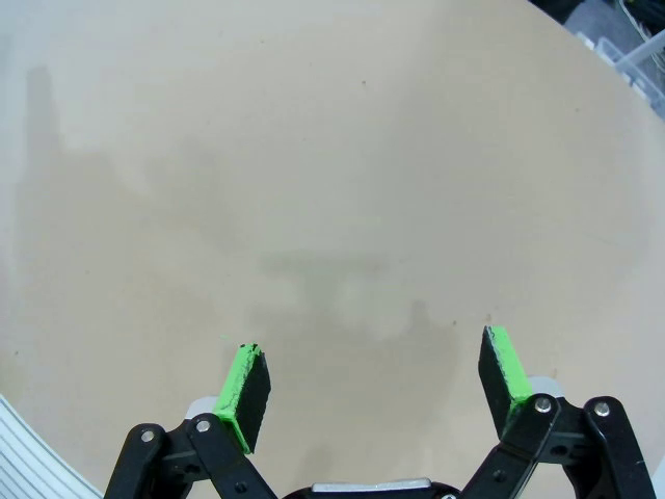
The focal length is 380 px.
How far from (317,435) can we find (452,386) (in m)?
0.101

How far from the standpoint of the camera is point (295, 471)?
23.7 centimetres

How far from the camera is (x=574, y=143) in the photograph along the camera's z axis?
0.902ft

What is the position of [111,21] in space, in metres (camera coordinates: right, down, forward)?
(-0.206, -0.219, 0.256)

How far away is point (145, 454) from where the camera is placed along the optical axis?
0.252ft

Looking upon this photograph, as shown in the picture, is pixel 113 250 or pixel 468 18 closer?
pixel 113 250

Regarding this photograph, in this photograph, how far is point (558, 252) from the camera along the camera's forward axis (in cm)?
26.4

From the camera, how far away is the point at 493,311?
0.840 ft

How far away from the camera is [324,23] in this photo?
26.8 centimetres

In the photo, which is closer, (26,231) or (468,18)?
(26,231)

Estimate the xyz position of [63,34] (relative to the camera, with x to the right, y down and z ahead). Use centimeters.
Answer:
(-26.4, -21.8, 25.2)

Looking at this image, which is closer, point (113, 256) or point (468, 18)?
point (113, 256)

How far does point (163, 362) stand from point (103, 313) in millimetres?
59

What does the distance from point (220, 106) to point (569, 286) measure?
1.005ft

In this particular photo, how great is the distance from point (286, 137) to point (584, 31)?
5.234 ft

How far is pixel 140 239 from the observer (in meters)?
0.243

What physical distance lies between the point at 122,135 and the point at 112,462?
0.835 ft

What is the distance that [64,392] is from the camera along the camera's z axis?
0.229m

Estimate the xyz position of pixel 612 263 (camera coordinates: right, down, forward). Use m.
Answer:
(0.246, 0.006, 0.268)

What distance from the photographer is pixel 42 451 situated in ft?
0.723

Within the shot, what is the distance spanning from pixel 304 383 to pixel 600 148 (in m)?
0.327
